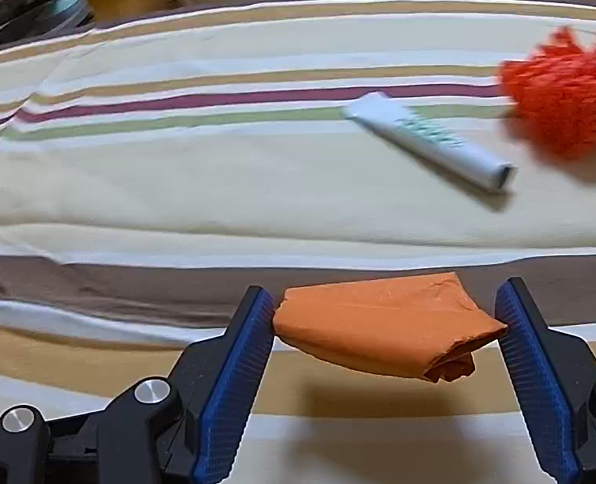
Depth ordering question: point 375,465 in front of point 232,204 relative to the camera?
Yes
depth of point 543,85
Looks like 7.4 in.
What's the range from the camera to point 285,414?
5.9 in from the camera.
Measure the straight-line distance from point 88,107 to point 543,85.
That's roughly 10.5 in.
Camera distance of point 182,421?
It's roughly 3.1 in from the lens.
Camera-to-point 114,96 range?
Looks like 11.4 in.
Check whether the distance from the camera to point 88,107 exceeds 6 in.
Yes
Tell me how far it is between point 375,465 and point 232,204.
About 4.9 in apart.
